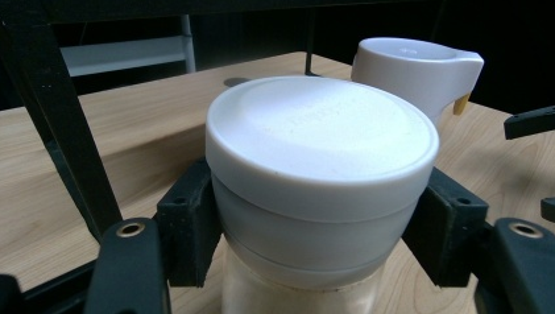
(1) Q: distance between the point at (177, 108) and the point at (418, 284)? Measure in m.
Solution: 0.226
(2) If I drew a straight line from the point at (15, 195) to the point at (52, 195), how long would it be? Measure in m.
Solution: 0.019
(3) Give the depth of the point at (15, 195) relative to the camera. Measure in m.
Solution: 0.161
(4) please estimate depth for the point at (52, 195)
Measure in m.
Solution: 0.163
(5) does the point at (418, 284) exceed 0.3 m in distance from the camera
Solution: no
